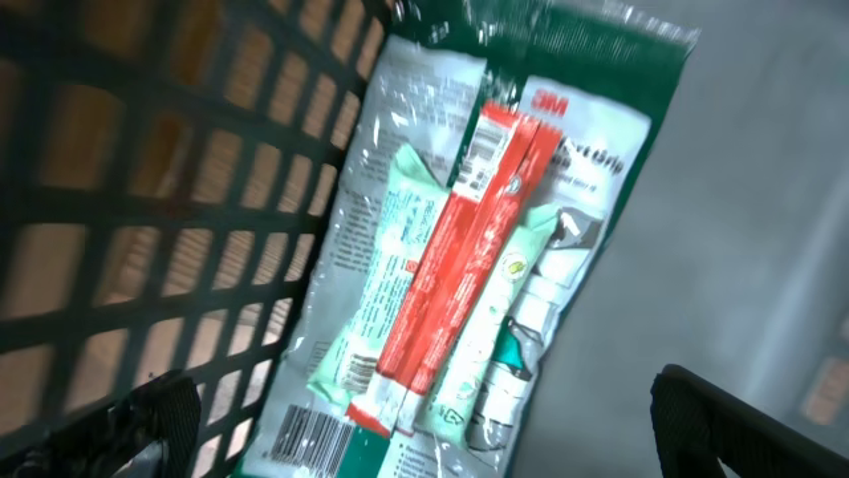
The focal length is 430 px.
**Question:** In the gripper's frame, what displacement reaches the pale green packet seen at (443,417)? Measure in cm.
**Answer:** right: 0.8 cm, then down: 9.1 cm, then forward: 7.2 cm

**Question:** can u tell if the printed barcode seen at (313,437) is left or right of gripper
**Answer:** left

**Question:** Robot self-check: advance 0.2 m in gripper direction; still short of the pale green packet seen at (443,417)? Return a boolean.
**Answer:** false

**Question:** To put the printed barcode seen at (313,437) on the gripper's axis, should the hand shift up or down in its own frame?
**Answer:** down

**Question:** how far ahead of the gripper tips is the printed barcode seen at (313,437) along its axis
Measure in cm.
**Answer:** roughly 9.1 cm

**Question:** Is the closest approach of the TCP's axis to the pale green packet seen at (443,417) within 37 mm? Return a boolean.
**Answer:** false

